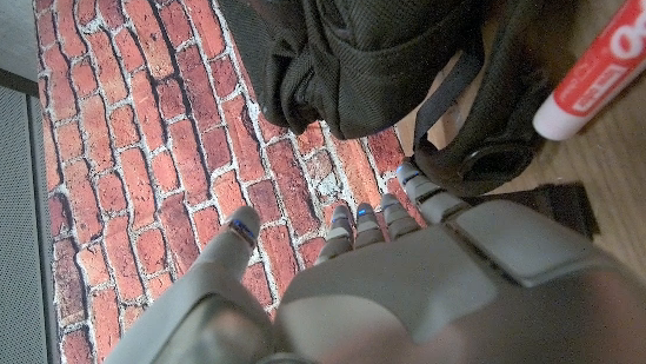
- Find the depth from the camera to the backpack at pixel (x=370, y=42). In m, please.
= 0.101
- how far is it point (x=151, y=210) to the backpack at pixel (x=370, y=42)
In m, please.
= 0.653
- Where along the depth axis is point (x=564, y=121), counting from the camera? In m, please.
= 0.113
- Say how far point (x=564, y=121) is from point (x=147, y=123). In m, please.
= 0.734
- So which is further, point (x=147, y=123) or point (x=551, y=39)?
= point (x=147, y=123)
